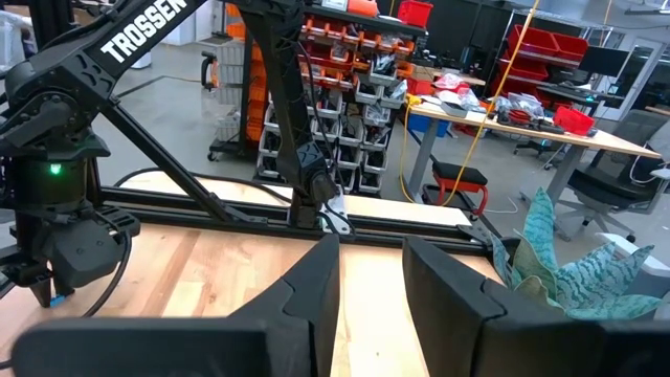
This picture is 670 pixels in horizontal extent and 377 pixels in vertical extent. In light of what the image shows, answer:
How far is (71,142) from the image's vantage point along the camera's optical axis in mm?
321

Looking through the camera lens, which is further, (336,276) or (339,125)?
(339,125)

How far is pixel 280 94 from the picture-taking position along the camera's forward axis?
0.46 meters

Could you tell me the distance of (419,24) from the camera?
193.2cm

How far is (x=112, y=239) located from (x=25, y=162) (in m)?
0.11

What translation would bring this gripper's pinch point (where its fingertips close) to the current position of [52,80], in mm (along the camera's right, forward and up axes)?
(-257, 180, 114)

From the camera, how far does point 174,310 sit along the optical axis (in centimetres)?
42.3

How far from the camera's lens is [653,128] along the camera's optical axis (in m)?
2.56

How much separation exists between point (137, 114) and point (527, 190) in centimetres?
383.2

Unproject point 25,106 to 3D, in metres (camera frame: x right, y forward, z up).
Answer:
(-0.262, 0.280, 0.071)

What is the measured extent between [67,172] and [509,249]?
2.259 feet

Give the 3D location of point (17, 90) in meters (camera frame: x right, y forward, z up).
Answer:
(-0.265, 0.276, 0.083)

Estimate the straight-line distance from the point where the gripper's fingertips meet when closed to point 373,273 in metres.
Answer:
0.47

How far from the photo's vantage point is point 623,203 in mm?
2452

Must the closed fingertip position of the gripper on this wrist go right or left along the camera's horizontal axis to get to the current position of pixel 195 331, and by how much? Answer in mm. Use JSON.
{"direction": "left", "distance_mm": 25}

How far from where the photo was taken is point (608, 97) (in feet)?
12.72

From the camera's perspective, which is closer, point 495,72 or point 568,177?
point 568,177

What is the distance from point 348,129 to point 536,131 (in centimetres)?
124.7

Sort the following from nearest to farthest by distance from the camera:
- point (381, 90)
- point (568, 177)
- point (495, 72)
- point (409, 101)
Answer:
point (381, 90), point (409, 101), point (568, 177), point (495, 72)

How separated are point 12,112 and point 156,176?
40.8cm

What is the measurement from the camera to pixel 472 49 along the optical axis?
430.0 cm

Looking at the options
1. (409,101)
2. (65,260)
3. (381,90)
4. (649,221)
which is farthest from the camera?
(649,221)

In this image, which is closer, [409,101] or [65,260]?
[65,260]

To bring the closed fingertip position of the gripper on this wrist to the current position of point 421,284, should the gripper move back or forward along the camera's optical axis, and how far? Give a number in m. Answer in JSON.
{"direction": "back", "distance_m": 0.023}

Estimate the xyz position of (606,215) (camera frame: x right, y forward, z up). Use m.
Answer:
(2.282, 2.811, -0.212)

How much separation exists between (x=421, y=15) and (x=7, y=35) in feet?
13.14

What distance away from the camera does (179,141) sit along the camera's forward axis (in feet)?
9.14
